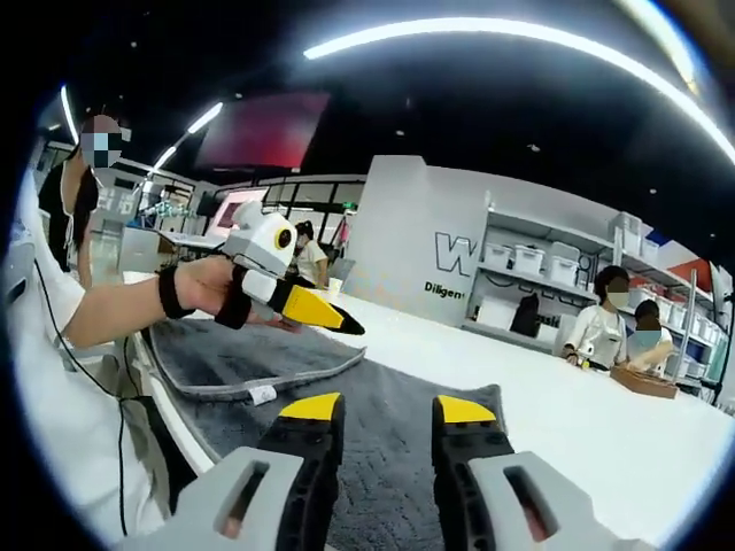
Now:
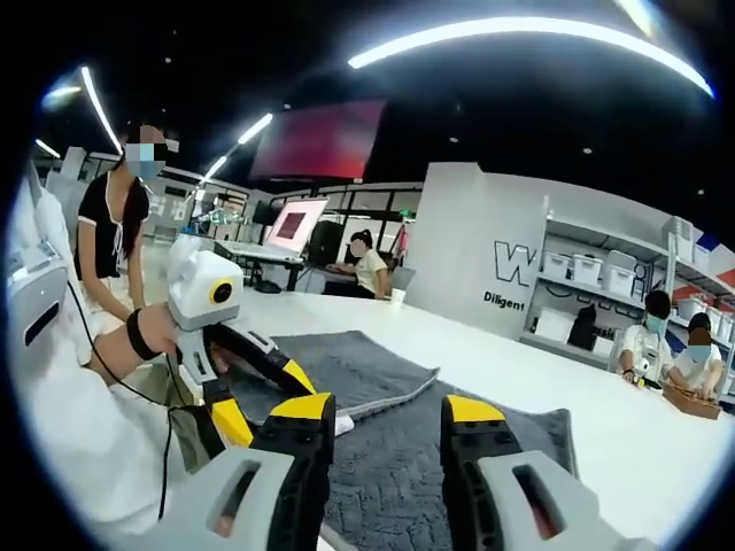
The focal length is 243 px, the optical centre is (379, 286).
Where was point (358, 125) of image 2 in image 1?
[305, 116]
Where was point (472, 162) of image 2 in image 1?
[416, 155]
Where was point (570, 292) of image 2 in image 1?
[511, 281]
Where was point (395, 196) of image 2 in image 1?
[338, 189]
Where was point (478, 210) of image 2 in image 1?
[419, 202]
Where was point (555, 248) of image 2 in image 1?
[496, 239]
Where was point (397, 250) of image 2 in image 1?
[338, 242]
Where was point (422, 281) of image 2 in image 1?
[361, 272]
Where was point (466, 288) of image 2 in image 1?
[406, 278]
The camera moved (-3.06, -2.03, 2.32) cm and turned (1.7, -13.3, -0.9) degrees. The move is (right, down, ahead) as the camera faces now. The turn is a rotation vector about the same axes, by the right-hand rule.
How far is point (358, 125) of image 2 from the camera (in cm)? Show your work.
In image 1: (305, 116)
Lens distortion: too large to triangulate
Depth ≈ 73.7 cm
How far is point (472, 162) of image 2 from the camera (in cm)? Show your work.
In image 1: (416, 155)
Lens distortion: too large to triangulate
Depth ≈ 279.1 cm
